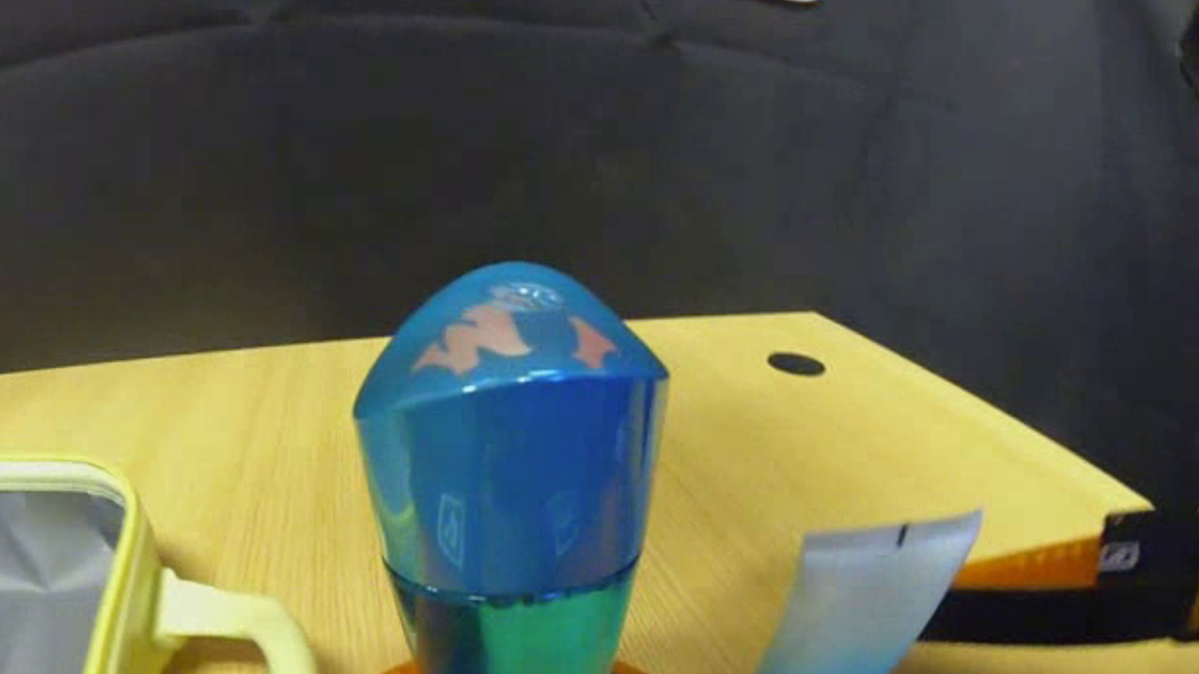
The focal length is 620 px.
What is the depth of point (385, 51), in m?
0.41
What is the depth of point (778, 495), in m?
0.35
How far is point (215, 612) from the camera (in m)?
0.21
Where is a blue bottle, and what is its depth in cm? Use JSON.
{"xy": [511, 396], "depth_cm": 6.7}
